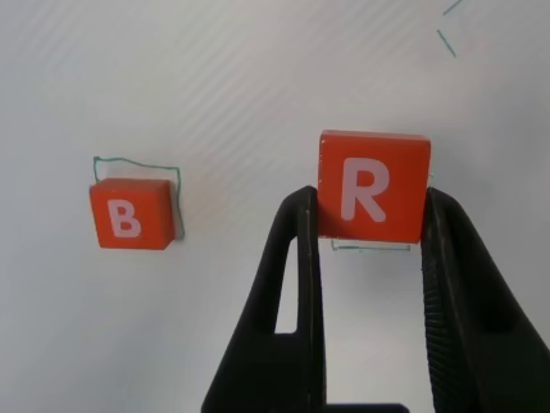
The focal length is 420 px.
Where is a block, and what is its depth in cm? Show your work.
Position in the image: (373, 163)
Opposite edges: (319, 183), (425, 189)
Apparent size = √((425 - 319)² + (189 - 183)²) = 106 px
True size ≈ 2.9 cm
Depth = focal length · true size / apparent size = 420 · 2.9 / 106 = 11.5 cm
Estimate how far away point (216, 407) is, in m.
0.067
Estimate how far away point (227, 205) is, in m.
0.194
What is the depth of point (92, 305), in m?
0.216
